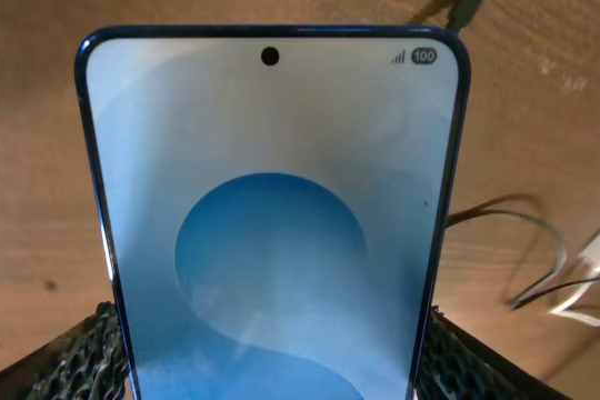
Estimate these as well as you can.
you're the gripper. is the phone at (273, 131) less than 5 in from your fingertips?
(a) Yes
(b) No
a
